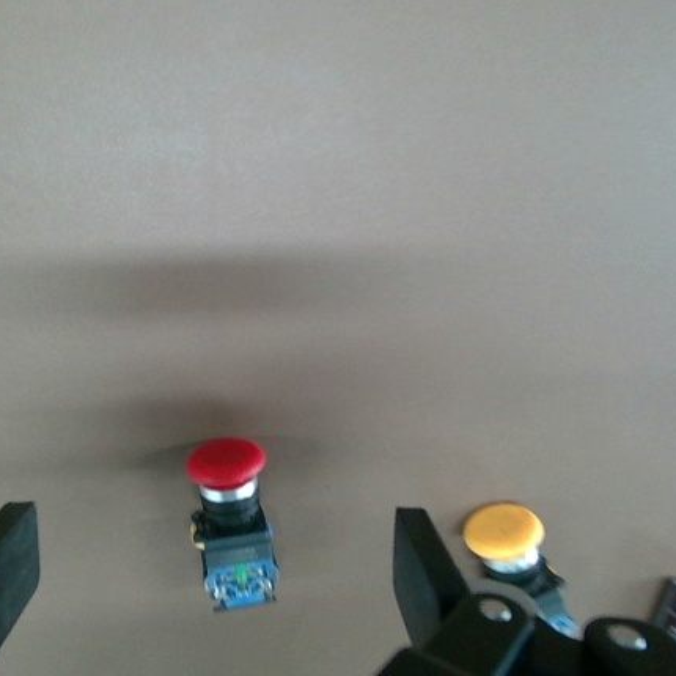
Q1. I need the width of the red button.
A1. ~3.9 centimeters

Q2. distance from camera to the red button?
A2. ~29.0 centimeters

